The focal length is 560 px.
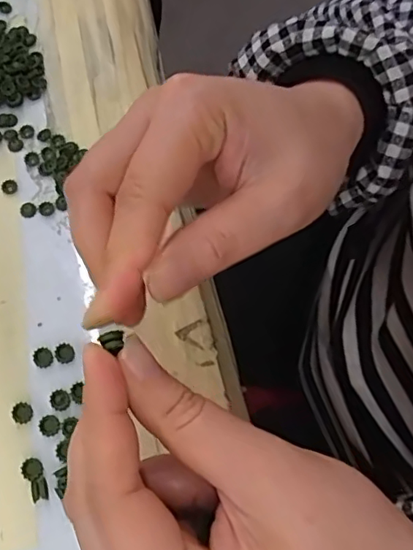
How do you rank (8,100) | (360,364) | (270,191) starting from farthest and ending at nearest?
1. (360,364)
2. (8,100)
3. (270,191)

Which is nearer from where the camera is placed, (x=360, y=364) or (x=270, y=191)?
(x=270, y=191)

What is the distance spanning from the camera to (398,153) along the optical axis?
26.0 centimetres

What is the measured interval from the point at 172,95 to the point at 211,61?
162.3 centimetres

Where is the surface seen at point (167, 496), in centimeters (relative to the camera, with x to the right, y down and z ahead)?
(-1.4, 7.1, 18.5)

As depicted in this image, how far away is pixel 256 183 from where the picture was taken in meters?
0.20

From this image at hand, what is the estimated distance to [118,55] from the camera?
1.020 feet

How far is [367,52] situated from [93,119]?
135 millimetres

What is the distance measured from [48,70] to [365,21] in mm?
166

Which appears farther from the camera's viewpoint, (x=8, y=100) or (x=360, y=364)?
(x=360, y=364)

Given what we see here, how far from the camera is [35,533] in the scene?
0.22 metres

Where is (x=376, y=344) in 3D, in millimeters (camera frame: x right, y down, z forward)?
(89, 36, 328)

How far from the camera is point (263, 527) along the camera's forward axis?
158 millimetres

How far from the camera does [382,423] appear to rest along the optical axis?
323mm

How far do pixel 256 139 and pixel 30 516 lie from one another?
0.17m

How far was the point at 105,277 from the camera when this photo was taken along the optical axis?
0.564 ft

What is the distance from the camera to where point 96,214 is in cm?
18.1

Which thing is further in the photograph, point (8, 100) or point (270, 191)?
point (8, 100)

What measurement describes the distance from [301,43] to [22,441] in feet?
0.71

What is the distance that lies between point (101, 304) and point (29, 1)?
0.24 m

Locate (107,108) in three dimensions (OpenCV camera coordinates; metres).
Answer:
(-0.055, -0.092, 0.295)

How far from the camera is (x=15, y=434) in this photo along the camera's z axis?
233mm

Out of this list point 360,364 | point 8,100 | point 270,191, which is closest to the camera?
point 270,191
